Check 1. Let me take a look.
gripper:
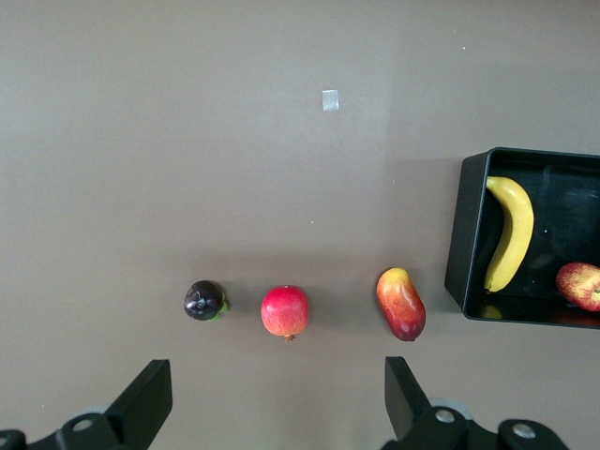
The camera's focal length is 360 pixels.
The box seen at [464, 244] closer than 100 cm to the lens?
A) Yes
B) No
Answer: A)
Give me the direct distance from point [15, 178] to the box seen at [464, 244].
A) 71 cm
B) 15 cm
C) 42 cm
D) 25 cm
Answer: A)
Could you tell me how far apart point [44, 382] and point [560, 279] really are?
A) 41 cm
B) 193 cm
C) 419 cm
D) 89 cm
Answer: D)
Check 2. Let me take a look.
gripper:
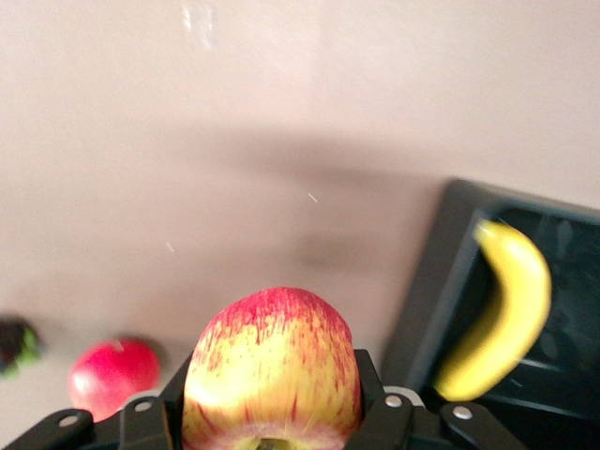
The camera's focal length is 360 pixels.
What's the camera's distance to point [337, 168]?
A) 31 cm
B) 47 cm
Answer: A)
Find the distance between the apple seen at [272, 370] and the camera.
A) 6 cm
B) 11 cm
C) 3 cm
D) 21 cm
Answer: B)
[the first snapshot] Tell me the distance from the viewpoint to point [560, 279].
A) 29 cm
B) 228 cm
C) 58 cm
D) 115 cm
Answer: C)
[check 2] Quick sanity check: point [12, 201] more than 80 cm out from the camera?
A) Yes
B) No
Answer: B)
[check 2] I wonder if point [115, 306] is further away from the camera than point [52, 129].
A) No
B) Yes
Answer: B)
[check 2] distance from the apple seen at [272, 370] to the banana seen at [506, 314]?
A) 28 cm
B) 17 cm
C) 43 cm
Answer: A)
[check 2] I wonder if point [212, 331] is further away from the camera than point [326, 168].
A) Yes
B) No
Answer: B)
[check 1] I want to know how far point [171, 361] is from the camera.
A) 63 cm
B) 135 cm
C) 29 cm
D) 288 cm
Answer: A)
